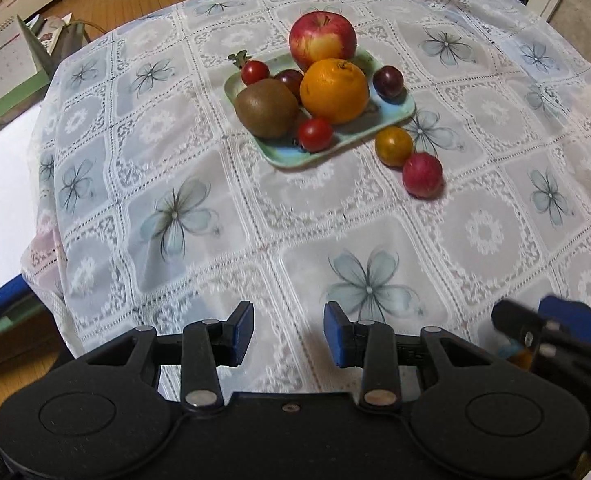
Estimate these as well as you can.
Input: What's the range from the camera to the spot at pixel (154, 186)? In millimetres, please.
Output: Somewhere near 280 millimetres.
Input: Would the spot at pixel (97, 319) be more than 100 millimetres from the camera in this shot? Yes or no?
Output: Yes
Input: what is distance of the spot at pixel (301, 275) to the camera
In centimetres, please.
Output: 23.8 centimetres.
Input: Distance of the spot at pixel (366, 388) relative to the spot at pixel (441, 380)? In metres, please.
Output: I get 0.019 metres.
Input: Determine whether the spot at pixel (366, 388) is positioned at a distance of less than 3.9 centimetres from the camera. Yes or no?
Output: No
